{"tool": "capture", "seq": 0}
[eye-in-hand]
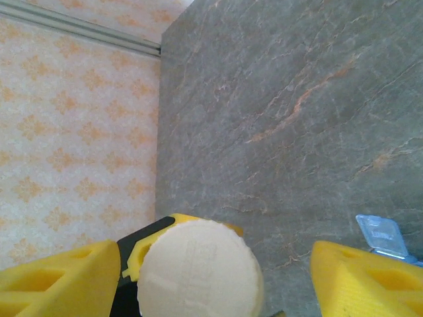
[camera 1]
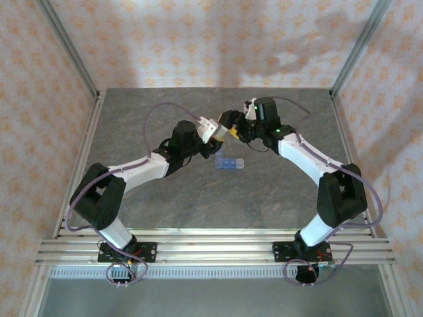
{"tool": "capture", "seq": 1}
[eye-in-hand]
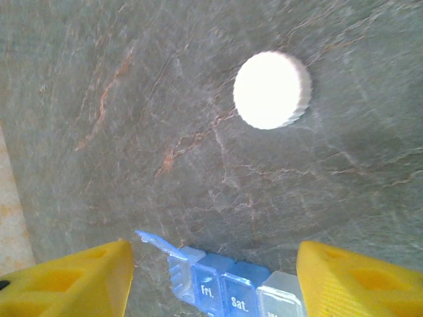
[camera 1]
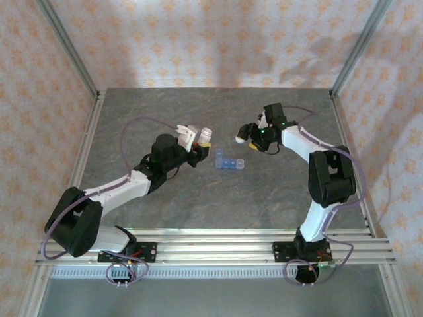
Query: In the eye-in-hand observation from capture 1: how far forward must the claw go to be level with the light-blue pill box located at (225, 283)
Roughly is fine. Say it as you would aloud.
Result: two inches
